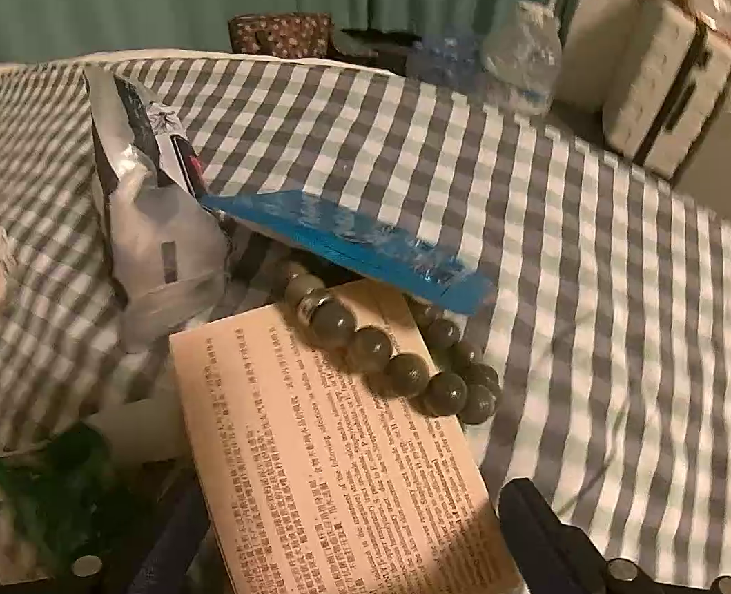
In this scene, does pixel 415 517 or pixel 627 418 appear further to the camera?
pixel 627 418

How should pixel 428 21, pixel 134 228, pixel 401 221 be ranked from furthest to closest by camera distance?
pixel 428 21 > pixel 401 221 > pixel 134 228

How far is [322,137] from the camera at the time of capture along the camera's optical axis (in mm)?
202

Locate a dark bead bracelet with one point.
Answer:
[397,360]

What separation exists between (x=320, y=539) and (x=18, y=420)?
14.3 cm

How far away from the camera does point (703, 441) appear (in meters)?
0.131

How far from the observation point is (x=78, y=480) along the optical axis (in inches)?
3.71

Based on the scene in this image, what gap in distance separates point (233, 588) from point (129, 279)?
9.3cm

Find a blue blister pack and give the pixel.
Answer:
(356, 240)

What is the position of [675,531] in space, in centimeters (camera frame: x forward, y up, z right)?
(11.2, -8.3, 12.1)

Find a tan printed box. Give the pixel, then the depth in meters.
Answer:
(348,494), 0.095 meters

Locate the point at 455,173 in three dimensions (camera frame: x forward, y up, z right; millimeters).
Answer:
(194, 60, 42)

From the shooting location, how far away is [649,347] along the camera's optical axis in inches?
6.05

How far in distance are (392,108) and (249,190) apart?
88 mm

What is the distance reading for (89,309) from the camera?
158 millimetres

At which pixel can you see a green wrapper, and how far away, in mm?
(59, 494), 92 mm

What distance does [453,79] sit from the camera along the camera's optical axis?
119.1 centimetres

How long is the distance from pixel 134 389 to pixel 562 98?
1801mm

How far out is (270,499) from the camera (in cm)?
9.3

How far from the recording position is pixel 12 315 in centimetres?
15.8
